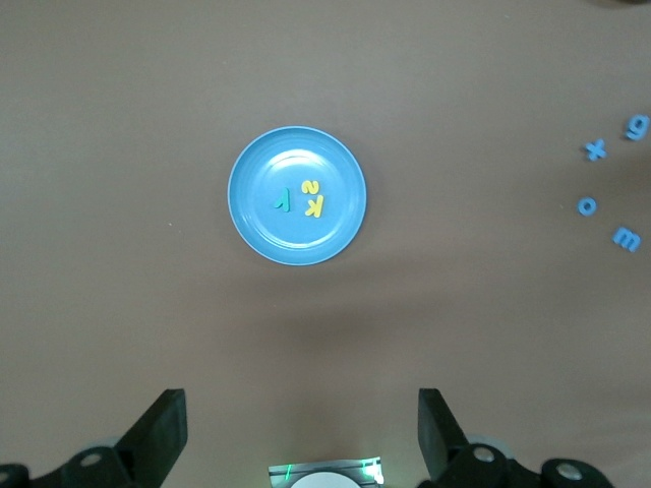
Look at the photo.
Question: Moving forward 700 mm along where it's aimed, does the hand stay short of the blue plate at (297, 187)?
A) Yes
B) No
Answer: B

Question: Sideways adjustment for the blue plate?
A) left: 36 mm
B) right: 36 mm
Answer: A

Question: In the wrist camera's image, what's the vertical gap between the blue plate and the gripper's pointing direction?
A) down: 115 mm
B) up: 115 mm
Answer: B

